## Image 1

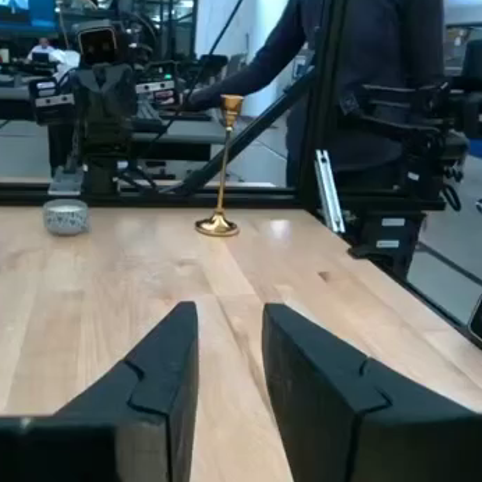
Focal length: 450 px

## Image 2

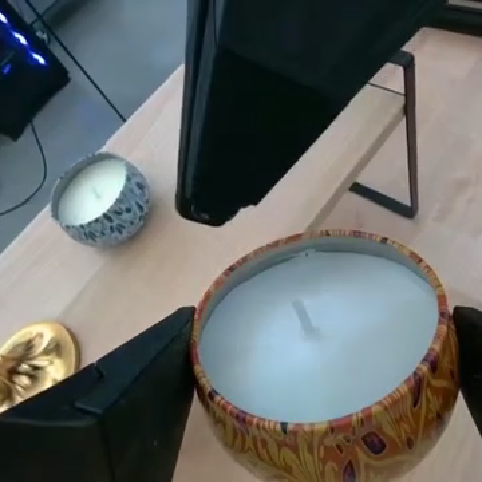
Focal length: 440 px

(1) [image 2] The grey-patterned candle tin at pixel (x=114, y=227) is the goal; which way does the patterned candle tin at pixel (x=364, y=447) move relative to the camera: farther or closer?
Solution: Farther.
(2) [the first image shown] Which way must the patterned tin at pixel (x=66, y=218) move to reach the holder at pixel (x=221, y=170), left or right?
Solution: Right.
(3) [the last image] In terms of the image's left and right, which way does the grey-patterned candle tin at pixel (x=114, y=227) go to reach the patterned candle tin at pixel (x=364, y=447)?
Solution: Right.
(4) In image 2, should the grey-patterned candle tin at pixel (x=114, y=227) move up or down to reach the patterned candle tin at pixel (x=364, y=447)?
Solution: Down.
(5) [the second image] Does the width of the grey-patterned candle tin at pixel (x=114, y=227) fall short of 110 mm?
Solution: Yes.
